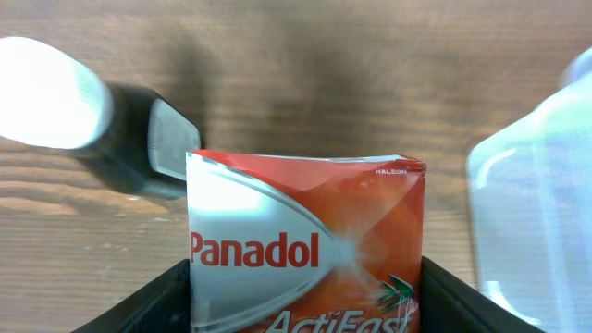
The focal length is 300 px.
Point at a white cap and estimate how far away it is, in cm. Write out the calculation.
Pixel: (56, 102)
Opposite edges: (56, 49), (56, 147)
Apparent span = 147 - 49 = 98 px
Real span ≈ 3.0 cm
Depth = focal length * real span / apparent span = 300 * 3.0 / 98 = 9.2 cm
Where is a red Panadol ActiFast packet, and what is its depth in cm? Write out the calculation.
Pixel: (305, 223)
Opposite edges: (191, 240), (421, 243)
Apparent span = sqrt((421 - 191)^2 + (243 - 240)^2) = 230 px
Real span ≈ 6.2 cm
Depth = focal length * real span / apparent span = 300 * 6.2 / 230 = 8.1 cm
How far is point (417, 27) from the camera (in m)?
0.207
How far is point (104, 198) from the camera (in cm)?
19.4
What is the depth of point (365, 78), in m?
0.202
